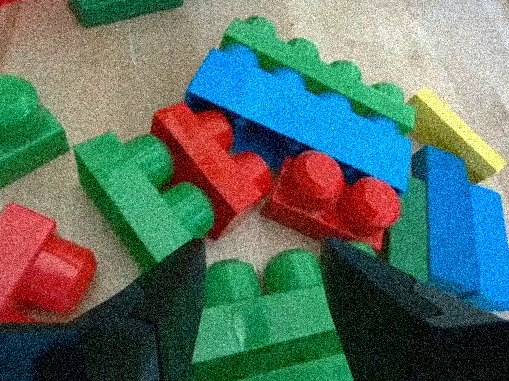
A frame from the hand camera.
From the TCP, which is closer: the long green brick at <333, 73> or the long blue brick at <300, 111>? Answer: long blue brick
